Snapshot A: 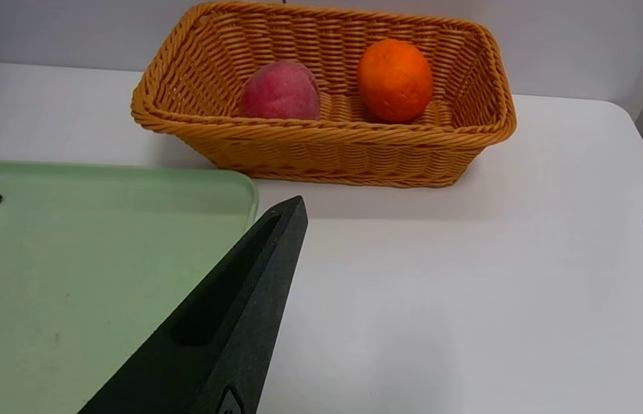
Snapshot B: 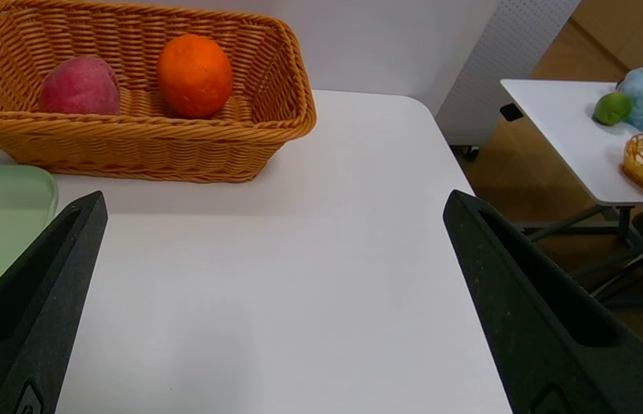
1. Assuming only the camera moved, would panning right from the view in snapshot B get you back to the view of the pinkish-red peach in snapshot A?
no
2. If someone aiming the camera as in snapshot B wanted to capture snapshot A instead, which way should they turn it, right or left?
left
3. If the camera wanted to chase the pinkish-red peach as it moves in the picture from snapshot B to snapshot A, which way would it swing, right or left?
right
